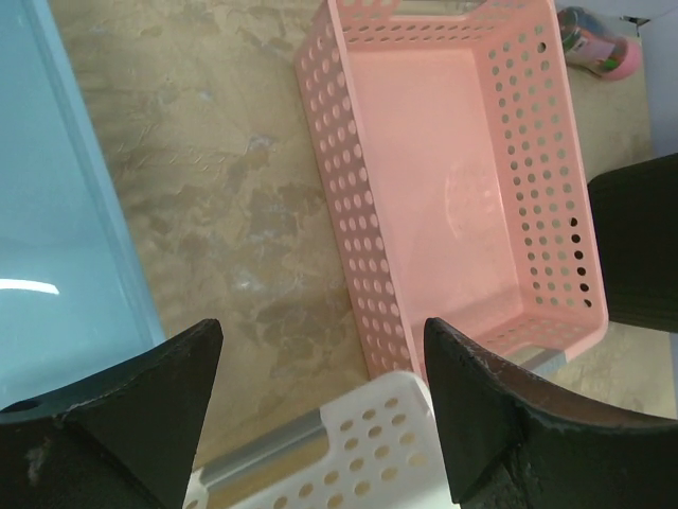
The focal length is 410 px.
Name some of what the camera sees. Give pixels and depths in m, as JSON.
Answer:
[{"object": "pink basket", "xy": [456, 159], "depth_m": 0.386}, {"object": "blue basket", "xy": [53, 212], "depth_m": 0.238}]

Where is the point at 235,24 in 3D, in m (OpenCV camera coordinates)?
(-0.078, -0.166, 0.292)

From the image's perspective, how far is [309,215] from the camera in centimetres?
31.6

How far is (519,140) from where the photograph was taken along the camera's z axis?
37.9 centimetres

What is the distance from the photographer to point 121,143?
0.26 meters

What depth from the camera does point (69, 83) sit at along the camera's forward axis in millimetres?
175

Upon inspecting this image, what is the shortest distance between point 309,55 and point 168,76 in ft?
0.31

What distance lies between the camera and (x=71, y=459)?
65 mm

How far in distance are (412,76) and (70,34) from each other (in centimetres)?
25.6

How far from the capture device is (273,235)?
0.30 meters

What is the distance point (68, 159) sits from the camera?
0.793 ft

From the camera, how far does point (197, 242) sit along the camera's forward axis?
27.7 cm

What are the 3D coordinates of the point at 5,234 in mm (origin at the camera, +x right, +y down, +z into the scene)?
(-190, -13, 228)

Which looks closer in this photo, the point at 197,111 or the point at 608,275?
the point at 197,111

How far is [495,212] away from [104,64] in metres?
0.35

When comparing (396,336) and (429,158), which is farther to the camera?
(429,158)

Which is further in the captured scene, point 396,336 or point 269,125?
point 269,125

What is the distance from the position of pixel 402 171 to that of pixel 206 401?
273 millimetres
